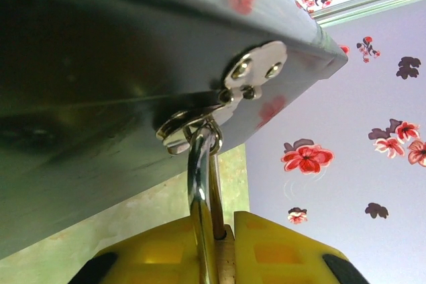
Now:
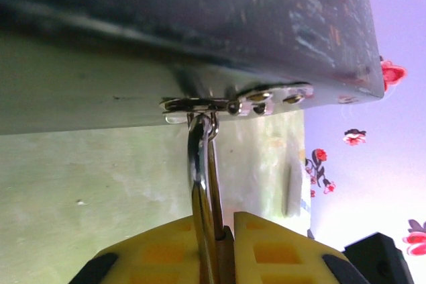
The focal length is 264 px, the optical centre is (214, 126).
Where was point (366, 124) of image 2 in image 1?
[306, 203]
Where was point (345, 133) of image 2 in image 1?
[288, 212]
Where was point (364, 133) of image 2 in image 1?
[305, 211]
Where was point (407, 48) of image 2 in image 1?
[331, 135]
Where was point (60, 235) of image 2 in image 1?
out of view
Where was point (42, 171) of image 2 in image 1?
out of view
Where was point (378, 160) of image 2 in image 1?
[320, 238]
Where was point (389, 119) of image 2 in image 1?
[325, 198]
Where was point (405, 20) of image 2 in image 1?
[327, 111]
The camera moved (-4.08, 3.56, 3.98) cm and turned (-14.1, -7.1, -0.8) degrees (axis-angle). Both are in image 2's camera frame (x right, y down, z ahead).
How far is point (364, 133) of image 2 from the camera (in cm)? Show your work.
Match in image 1: (305, 211)
Lens distortion: small
Corrected for the turn = (305, 211) rotated by (14.1, 7.1, 0.8) degrees = (337, 147)
Parallax in x = 337 − 364 = -27 px
Pixels from centre = 337 − 214 = 123 px
Depth = (focal length × move right − pixels from centre × move ahead) / parallax = (264 × (-4.08) − 123 × 3.98) / (-27) = (-1077.12 − 489.54) / (-27) = -1566.66 / (-27) = 58.0 cm
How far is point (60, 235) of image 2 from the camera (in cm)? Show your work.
Match in image 1: out of view, so can't triangulate
Depth by eye ≈ 12.1 cm
